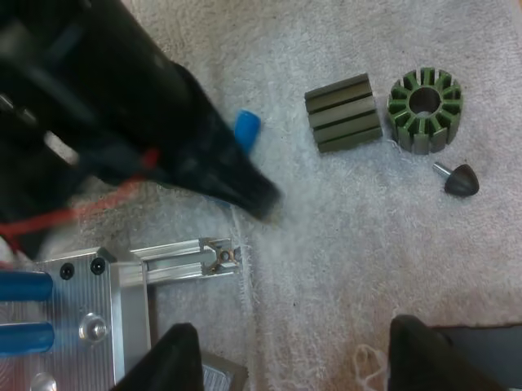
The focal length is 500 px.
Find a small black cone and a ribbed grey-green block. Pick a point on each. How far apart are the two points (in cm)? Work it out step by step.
Small black cone: pixel (458, 179), depth ≈ 29.0 cm
Ribbed grey-green block: pixel (344, 112), depth ≈ 29.4 cm
Gap across the image ≈ 7.7 cm
Depth gap = 29.4 − 29.0 = 0.4 cm
Straight-line distance = √(gap across the image² + depth gap²) = √(7.7² + 0.4²) = 7.7 cm
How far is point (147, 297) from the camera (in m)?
0.327
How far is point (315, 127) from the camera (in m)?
0.298
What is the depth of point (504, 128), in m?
0.301
